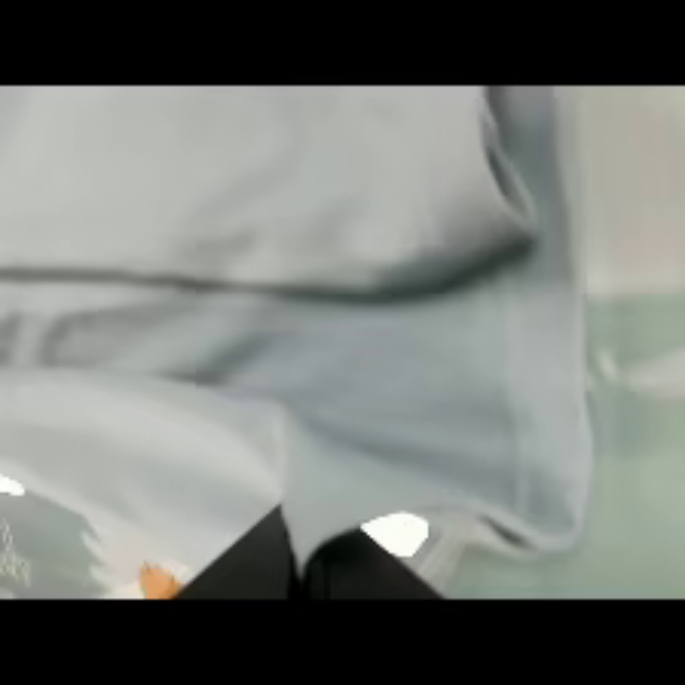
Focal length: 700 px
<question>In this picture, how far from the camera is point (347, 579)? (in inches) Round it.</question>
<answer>6in.</answer>
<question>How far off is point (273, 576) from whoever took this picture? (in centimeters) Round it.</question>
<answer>14cm.</answer>
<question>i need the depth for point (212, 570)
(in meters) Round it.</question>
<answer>0.14m.</answer>
